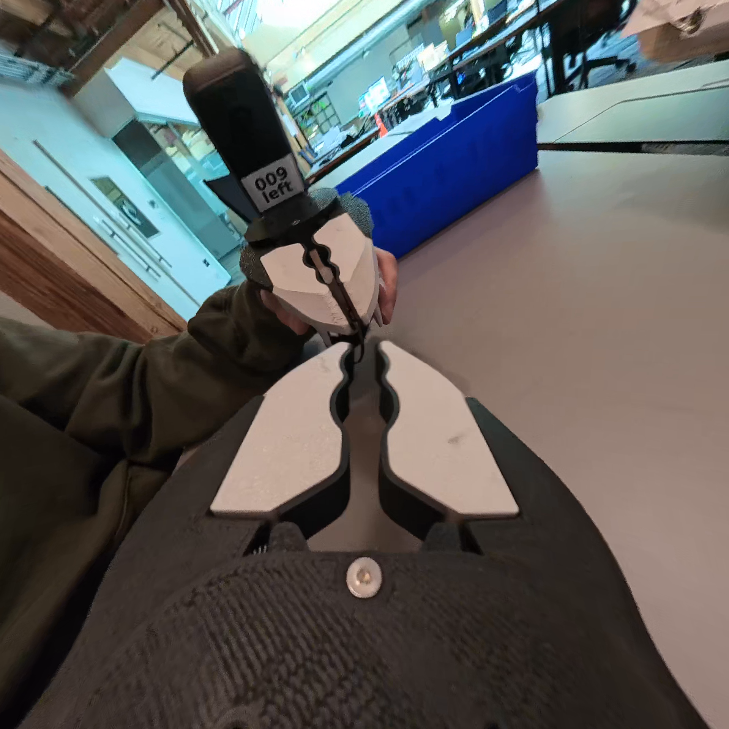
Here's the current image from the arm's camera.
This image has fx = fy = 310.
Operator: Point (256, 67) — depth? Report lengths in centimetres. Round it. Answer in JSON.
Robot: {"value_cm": 17}
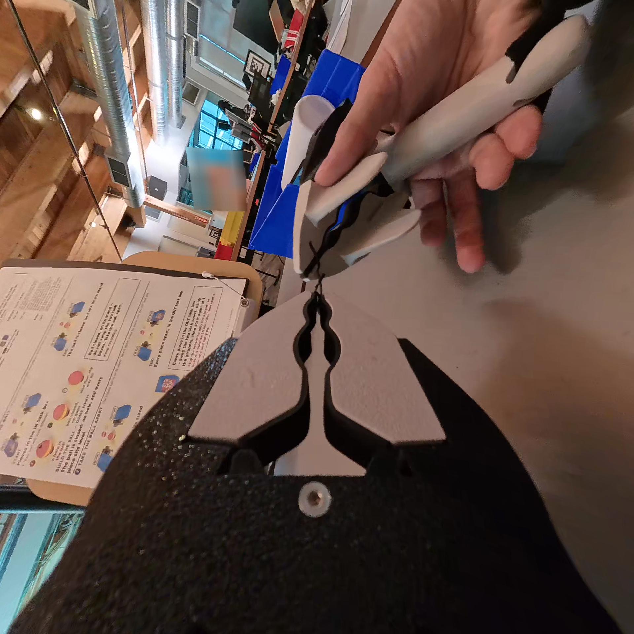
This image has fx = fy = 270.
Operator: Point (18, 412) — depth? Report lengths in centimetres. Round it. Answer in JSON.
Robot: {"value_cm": 34}
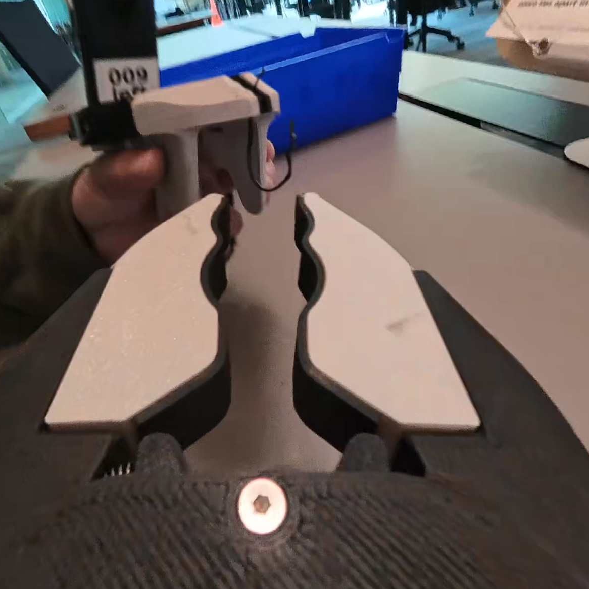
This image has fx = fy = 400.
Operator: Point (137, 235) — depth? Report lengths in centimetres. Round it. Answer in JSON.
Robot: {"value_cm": 23}
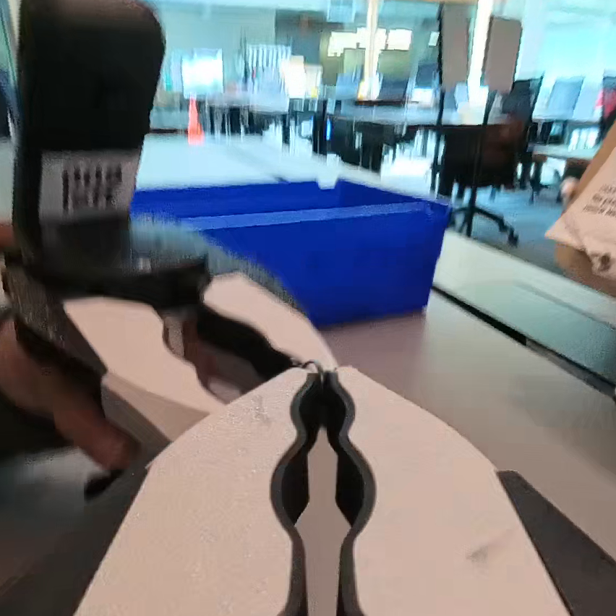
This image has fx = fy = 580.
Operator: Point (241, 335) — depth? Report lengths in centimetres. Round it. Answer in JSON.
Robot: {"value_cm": 21}
